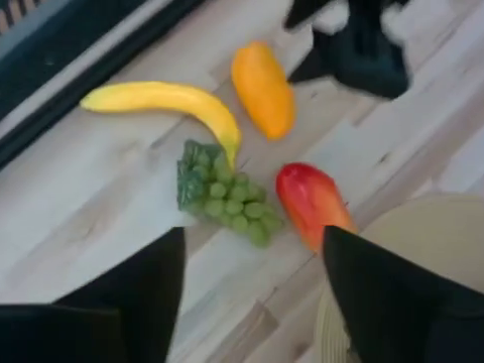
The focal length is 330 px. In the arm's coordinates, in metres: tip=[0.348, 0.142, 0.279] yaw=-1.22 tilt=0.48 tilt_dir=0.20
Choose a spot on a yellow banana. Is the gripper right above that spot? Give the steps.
Yellow banana: at (134, 96)
Spot straight below the gripper: (215, 232)
Offset right in the picture ≈ -0.094 m
Offset up in the picture ≈ 0.154 m
Picture right, in the arm's axes = (cos(yaw), sin(yaw)) = (cos(-1.22), sin(-1.22)) = (0.344, -0.939)
Picture up, in the arm's axes = (-sin(yaw), cos(yaw)) = (0.939, 0.344)
Move = offset right · picture right + offset up · picture up = -0.094 · (0.344, -0.939) + 0.154 · (0.939, 0.344) = (0.112, 0.141) m
New position = tip + move = (0.348, 0.142) + (0.112, 0.141) = (0.460, 0.283) m
Distance to move = √(0.112² + 0.141²) = 0.180 m
Lined up (within 0.02 m)? 0.180 ≥ 0.02, so no
